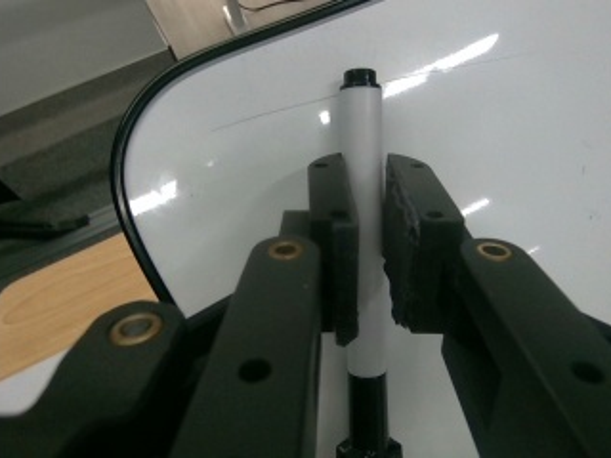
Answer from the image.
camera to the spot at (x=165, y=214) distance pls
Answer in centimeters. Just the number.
10.3

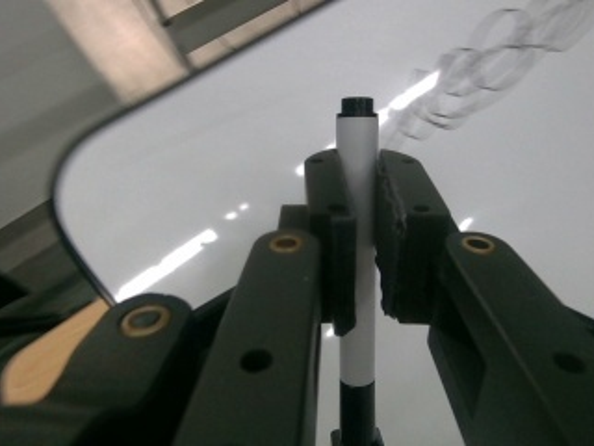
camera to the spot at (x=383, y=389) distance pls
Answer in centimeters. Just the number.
16.6

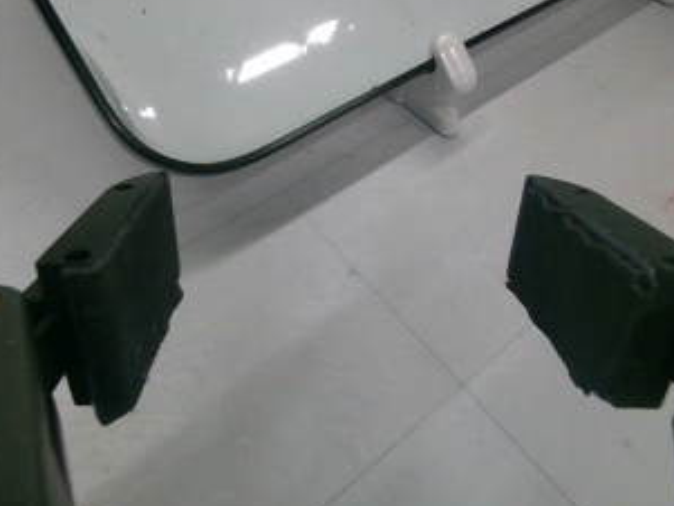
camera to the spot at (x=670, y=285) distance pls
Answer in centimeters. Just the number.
7.4

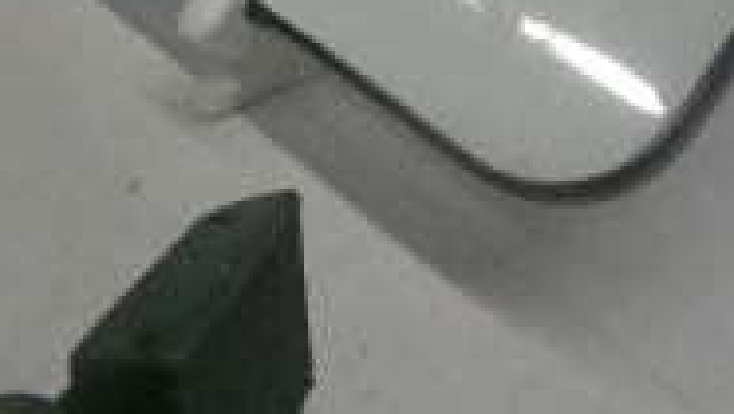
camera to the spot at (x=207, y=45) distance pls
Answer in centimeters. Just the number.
21.4

